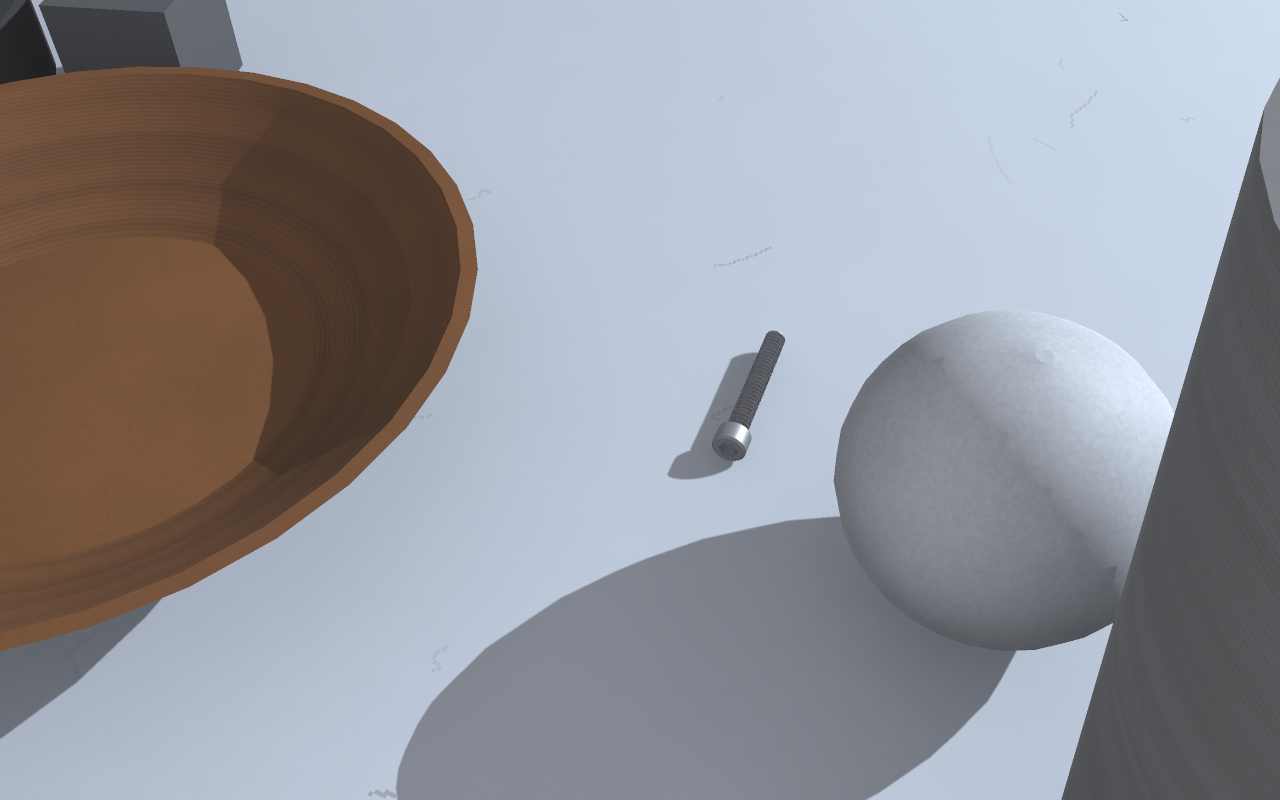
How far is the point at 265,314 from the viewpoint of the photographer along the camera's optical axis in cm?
22.9

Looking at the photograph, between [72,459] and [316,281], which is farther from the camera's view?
[316,281]

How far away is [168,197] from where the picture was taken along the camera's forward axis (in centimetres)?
24.8

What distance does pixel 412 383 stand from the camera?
187 millimetres

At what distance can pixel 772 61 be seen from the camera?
304mm

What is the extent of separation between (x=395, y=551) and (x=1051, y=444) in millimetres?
104

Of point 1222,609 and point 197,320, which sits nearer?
point 1222,609

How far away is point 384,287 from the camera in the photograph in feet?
0.72

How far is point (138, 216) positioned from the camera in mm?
247

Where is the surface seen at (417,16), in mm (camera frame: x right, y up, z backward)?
(-60, 104, -321)

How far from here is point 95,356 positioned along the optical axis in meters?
0.22

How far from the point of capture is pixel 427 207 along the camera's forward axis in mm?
223

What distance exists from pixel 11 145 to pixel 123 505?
98 mm

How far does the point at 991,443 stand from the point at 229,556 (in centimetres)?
10.3

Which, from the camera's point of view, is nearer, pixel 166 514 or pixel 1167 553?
pixel 1167 553

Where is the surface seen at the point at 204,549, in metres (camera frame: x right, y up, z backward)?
(-0.062, -0.021, -0.168)

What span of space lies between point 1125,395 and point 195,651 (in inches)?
5.48
